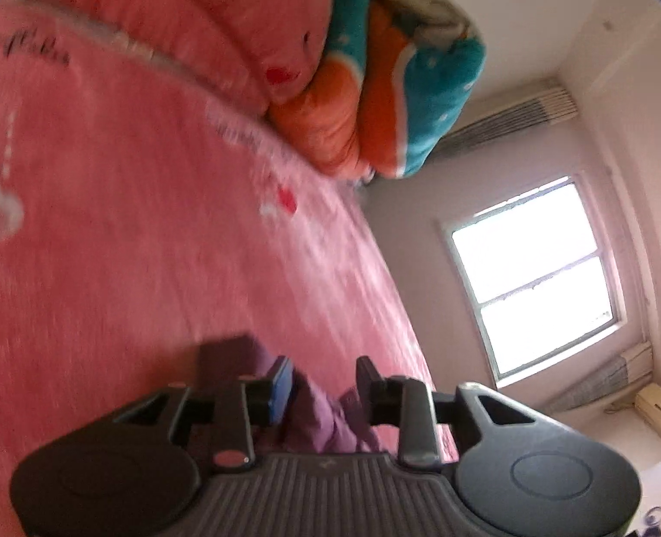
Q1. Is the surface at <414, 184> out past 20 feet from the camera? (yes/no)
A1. No.

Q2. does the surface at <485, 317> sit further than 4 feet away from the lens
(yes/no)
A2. Yes.

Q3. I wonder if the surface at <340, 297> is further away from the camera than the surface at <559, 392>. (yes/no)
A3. No.

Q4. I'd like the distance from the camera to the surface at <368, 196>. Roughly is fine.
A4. 7 feet.

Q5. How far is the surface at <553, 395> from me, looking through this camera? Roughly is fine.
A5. 6 feet.

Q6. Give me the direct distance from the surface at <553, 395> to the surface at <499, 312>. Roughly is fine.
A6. 3 feet.

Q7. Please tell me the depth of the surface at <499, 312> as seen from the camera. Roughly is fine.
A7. 7 feet.

